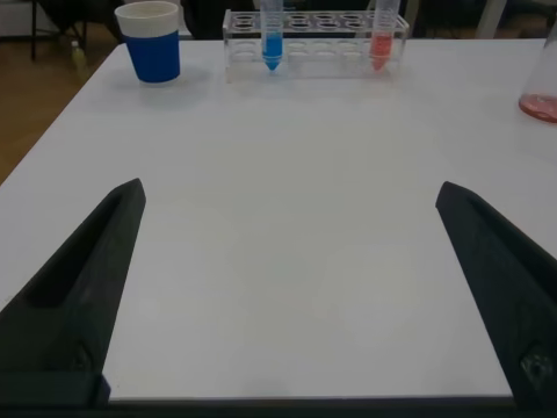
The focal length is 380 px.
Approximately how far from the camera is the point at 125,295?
256 millimetres

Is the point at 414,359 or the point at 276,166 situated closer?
the point at 414,359

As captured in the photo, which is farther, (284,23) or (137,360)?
(284,23)

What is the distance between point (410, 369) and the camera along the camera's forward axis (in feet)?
0.739

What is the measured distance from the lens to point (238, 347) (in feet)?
0.761

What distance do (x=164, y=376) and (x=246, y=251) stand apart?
4.22 inches

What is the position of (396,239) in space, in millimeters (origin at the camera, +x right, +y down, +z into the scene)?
(93, 24, 303)

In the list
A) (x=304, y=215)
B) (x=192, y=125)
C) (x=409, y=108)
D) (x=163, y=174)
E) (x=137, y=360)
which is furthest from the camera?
(x=409, y=108)

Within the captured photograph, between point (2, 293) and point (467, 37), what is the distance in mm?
3370

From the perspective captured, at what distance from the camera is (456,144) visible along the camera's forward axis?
0.407 m

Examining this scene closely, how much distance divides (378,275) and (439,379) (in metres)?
0.077

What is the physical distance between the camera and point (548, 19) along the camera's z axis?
2834 millimetres

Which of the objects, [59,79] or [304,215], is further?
[59,79]

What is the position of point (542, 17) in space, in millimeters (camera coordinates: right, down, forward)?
(2104, -1525, 3057)

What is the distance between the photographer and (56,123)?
1.385 ft

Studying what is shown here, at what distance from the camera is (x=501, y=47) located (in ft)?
2.042

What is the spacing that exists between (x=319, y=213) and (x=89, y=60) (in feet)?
8.679

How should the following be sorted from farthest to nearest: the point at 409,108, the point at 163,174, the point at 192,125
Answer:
the point at 409,108 > the point at 192,125 > the point at 163,174

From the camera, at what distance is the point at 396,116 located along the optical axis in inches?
17.71

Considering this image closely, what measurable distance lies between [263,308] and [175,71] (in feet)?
1.240

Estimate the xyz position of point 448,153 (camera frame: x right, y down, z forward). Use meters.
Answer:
(0.175, -0.057, 0.394)

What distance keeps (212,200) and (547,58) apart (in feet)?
1.286

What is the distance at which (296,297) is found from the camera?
0.854 feet
